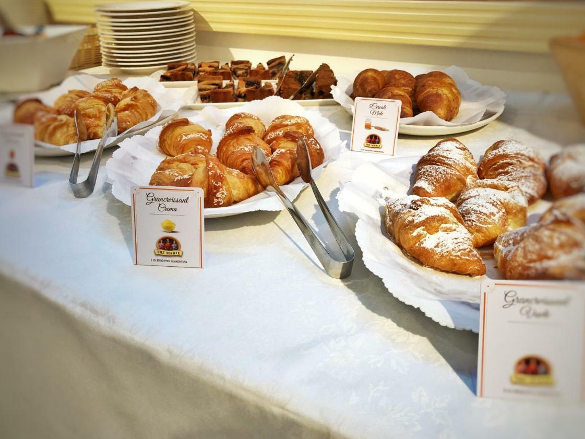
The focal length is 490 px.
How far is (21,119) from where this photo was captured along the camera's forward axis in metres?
0.52

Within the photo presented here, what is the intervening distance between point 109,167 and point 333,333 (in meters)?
0.54

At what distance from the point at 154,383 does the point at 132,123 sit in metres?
0.69

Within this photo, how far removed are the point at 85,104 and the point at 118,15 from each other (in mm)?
380

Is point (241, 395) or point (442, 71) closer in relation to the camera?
point (241, 395)

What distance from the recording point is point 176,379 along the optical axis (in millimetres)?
586

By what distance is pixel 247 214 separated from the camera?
885mm

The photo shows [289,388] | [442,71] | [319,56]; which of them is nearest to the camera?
[289,388]

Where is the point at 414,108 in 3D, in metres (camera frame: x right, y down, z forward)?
(0.31, -0.28, 1.26)

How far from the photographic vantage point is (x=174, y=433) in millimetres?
613

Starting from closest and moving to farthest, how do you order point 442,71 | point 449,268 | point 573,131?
1. point 573,131
2. point 449,268
3. point 442,71

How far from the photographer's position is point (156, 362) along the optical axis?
1.95ft

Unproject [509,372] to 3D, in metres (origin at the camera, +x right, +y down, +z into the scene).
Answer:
(0.20, 0.14, 0.45)

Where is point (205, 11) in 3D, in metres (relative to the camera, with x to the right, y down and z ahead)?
(-0.28, -0.67, 1.61)

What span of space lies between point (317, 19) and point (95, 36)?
0.90 metres

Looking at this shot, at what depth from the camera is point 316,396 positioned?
514mm

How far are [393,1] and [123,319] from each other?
1.23m

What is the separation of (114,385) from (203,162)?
37 cm

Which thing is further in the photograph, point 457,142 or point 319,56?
point 319,56

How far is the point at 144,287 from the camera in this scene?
691 mm

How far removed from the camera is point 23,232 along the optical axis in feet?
2.52

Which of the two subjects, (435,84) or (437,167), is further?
(435,84)

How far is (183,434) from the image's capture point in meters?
0.61
